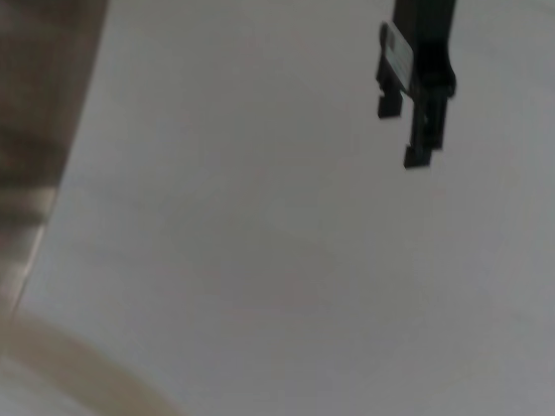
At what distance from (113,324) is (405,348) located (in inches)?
8.89

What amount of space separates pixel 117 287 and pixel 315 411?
0.574 ft

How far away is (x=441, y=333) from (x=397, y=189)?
12.4 cm

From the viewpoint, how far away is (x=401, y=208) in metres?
0.51

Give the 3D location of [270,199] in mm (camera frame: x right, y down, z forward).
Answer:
(-6, -6, 479)

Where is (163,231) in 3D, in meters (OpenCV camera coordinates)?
(-0.084, 0.017, 0.453)

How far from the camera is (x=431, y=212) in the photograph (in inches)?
20.50

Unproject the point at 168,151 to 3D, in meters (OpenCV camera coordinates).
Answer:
(-0.080, -0.042, 0.454)

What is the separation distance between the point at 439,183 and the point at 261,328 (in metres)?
0.20

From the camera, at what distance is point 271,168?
0.48 m

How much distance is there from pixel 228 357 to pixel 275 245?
0.305 ft

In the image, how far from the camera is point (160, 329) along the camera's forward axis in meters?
0.45

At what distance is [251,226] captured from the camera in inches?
18.71

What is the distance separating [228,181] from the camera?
0.47 metres

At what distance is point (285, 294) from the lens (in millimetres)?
480

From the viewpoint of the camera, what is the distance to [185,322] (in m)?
0.46

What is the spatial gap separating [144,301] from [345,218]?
172 mm

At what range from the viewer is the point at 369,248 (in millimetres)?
501
